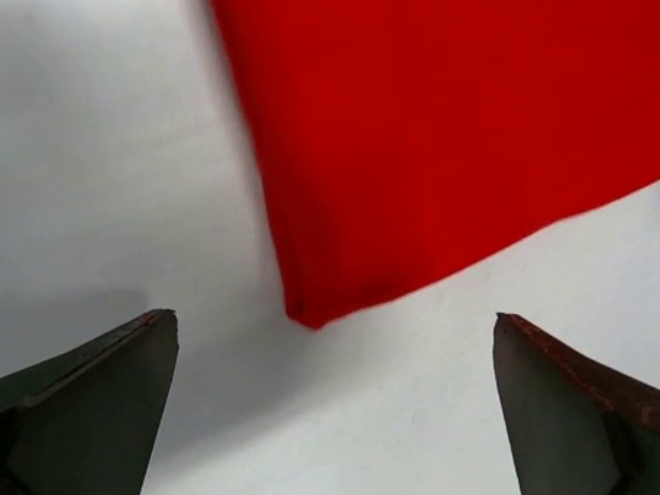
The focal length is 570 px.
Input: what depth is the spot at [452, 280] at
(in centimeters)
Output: I'd say 22.9 centimeters.
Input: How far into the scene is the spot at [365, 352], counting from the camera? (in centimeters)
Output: It's 22.0 centimeters away.
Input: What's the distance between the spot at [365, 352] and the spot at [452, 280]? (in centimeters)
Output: Roughly 4.6 centimeters.
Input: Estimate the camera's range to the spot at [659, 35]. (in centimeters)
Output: Roughly 23.6 centimeters.
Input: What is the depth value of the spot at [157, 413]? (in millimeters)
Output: I'd estimate 138 millimeters.
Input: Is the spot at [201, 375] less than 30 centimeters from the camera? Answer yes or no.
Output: yes
